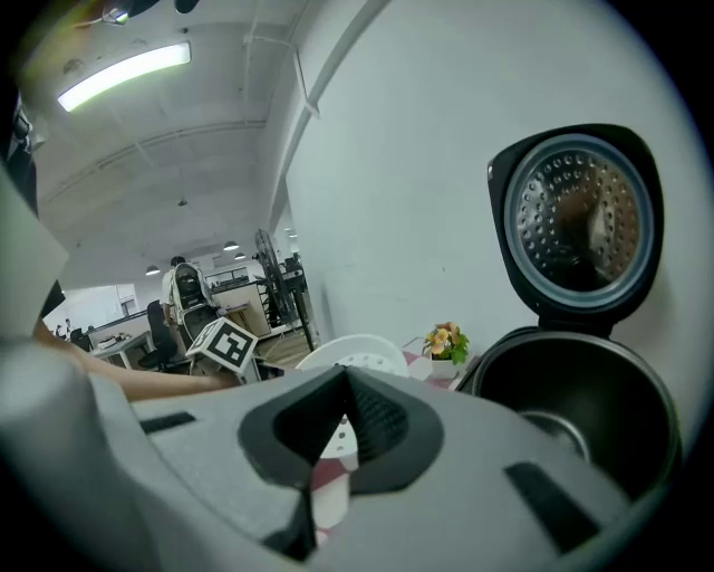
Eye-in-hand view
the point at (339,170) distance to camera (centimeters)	78
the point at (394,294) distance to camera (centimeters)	68
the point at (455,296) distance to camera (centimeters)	45
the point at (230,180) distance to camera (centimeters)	294
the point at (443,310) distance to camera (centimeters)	49
